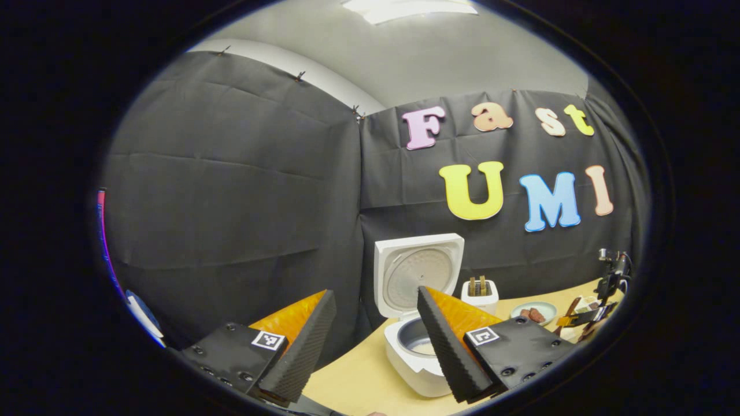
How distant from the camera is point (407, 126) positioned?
111.4cm

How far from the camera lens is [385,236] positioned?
3.559 feet

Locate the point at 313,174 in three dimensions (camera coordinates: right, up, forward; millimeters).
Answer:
(-305, 207, 929)

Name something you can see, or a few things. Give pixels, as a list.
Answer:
- open rice cooker (416, 355)

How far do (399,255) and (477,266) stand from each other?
628 mm

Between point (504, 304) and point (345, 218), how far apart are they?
3.403 ft

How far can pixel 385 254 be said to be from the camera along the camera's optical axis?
1.299 ft

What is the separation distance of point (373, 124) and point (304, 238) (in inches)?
41.79

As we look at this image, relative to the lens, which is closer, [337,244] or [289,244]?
[289,244]

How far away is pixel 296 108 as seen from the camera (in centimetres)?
83.3

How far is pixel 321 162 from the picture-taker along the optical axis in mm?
985

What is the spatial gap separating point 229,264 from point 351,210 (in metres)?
0.808

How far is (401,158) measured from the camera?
1.106m

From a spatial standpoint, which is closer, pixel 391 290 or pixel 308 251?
pixel 391 290

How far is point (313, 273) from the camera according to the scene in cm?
84.5

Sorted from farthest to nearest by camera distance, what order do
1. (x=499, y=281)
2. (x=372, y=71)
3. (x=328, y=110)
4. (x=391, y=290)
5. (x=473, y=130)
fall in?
(x=372, y=71) → (x=328, y=110) → (x=473, y=130) → (x=499, y=281) → (x=391, y=290)

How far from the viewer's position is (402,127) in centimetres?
113.8

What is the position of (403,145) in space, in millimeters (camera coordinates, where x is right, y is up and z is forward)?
(209, 461, 1109)
